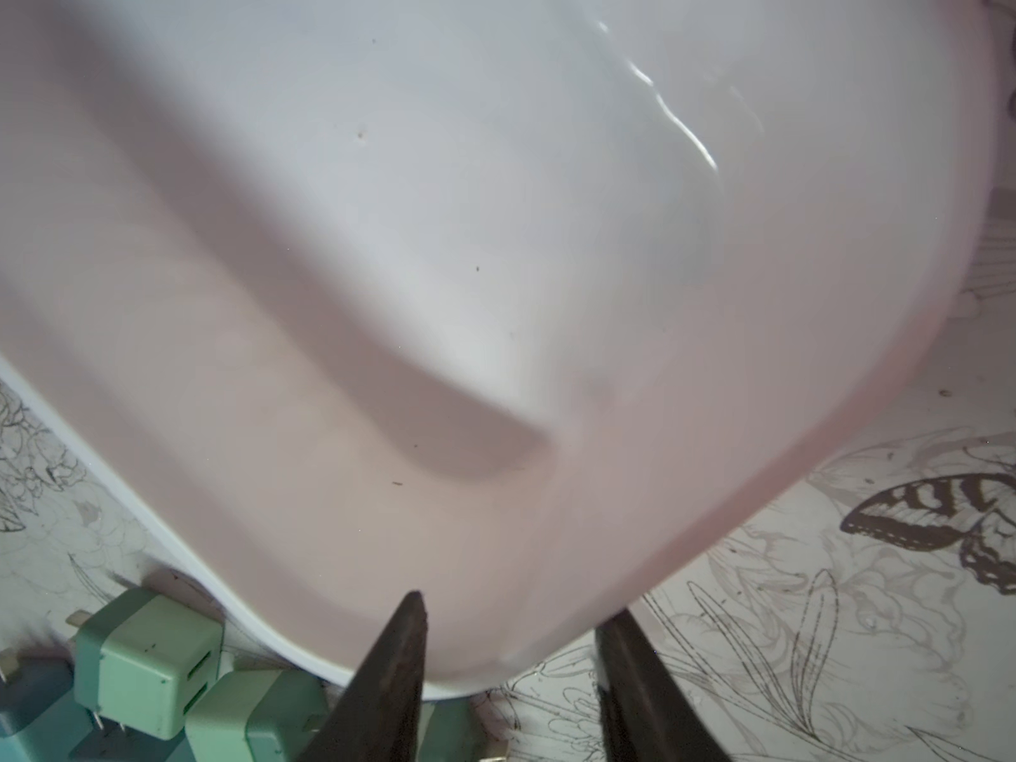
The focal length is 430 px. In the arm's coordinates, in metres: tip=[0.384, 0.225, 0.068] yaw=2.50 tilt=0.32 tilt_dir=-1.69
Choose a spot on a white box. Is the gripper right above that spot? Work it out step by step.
White box: at (569, 198)
Going straight down, the gripper lands at: (540, 498)
Error right in the picture: about 0.008 m
Error up in the picture: about 0.092 m
Picture right, in the arm's axes = (cos(yaw), sin(yaw)) = (cos(2.50), sin(2.50)) = (-0.801, 0.598)
Picture up, in the arm's axes = (-sin(yaw), cos(yaw)) = (-0.598, -0.801)
Move = error right * picture right + error up * picture up = 0.008 * (-0.801, 0.598) + 0.092 * (-0.598, -0.801) = (-0.061, -0.069) m
Goal = tip + move = (0.384, 0.225) + (-0.061, -0.069) = (0.323, 0.156) m
Length of the move = sqrt((-0.061)^2 + (-0.069)^2) = 0.092 m
Lined up (within 0.02 m)? 0.092 >= 0.02, so no
